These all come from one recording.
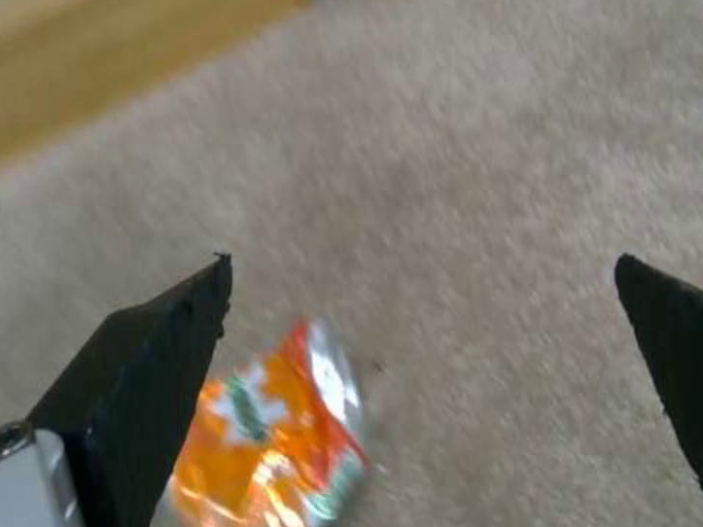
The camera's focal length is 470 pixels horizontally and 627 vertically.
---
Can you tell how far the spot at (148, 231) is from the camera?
~16.1 inches
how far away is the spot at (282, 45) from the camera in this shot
~20.6 inches
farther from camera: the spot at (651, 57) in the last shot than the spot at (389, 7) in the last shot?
no
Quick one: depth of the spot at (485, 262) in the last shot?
~12.6 inches
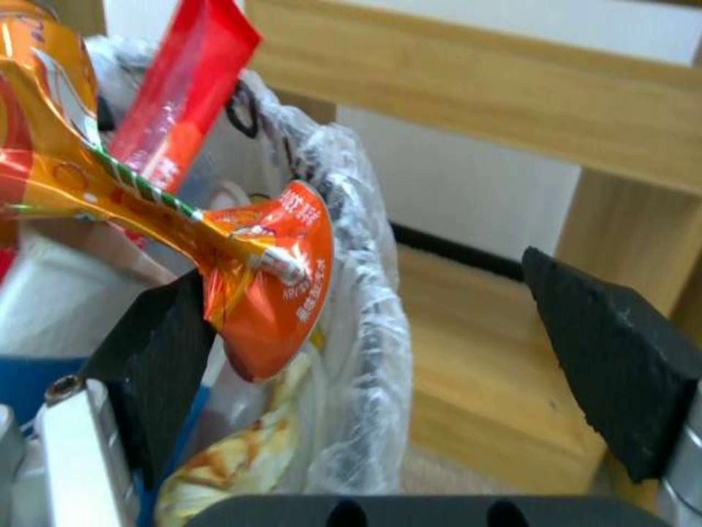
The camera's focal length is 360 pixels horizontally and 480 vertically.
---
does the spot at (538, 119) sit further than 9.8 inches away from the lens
yes
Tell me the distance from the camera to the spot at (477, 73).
~15.5 inches
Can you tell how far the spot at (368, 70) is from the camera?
~16.6 inches
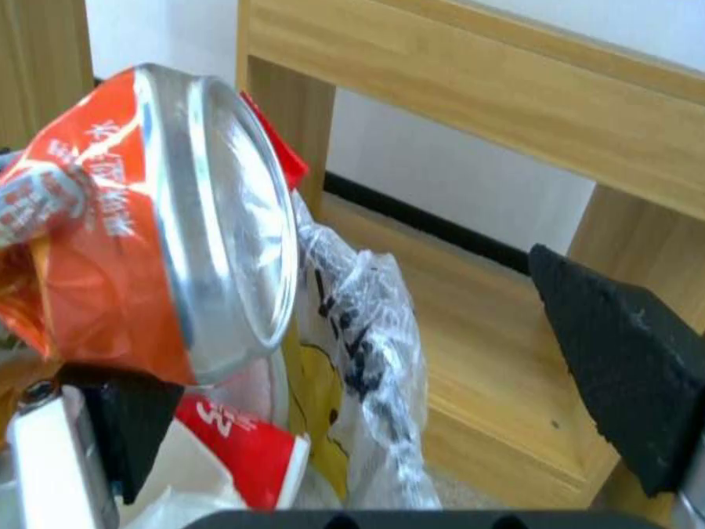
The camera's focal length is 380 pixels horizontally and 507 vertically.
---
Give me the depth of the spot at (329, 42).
~15.7 inches
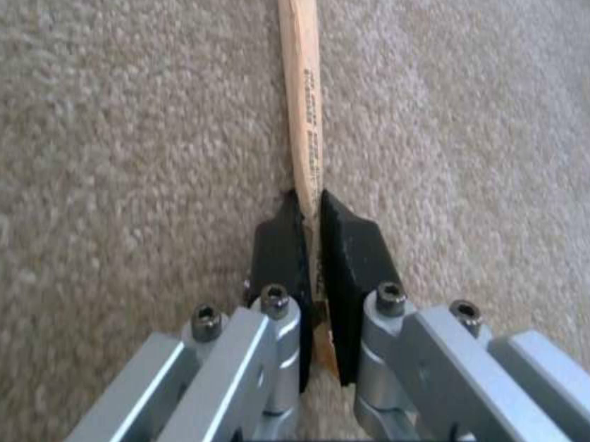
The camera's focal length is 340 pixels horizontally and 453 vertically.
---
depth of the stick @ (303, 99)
~5.3 inches
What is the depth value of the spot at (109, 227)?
~3.8 inches
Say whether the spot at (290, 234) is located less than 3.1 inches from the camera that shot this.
no
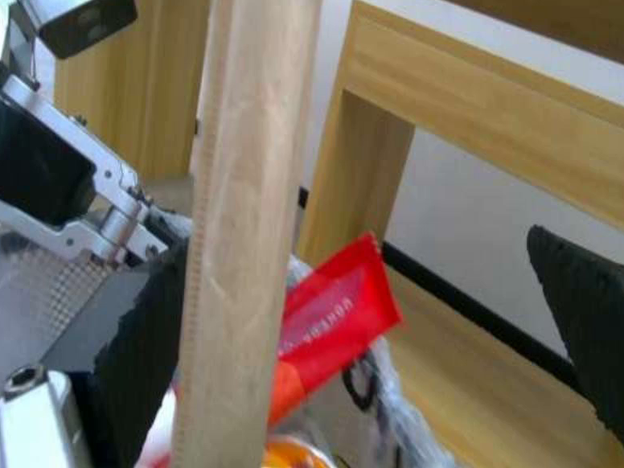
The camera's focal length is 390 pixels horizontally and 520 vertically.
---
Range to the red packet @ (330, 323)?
~6.4 inches
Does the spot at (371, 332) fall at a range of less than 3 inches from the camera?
no
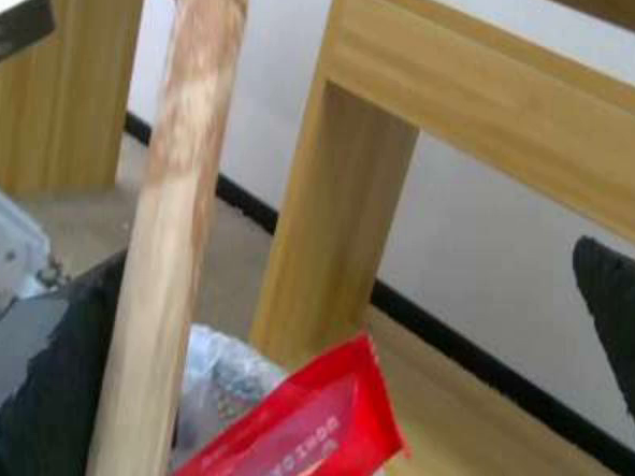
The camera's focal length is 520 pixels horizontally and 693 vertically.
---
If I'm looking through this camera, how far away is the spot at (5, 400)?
~2.9 inches
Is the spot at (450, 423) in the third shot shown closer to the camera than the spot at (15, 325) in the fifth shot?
no
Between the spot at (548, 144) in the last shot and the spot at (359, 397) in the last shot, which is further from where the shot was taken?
the spot at (548, 144) in the last shot
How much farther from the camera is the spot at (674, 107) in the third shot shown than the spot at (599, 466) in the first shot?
4.1 inches
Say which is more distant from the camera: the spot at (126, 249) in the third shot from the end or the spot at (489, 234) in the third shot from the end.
the spot at (489, 234) in the third shot from the end
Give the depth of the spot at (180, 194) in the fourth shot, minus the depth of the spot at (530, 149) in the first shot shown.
-10.1 inches
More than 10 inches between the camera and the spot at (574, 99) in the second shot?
yes
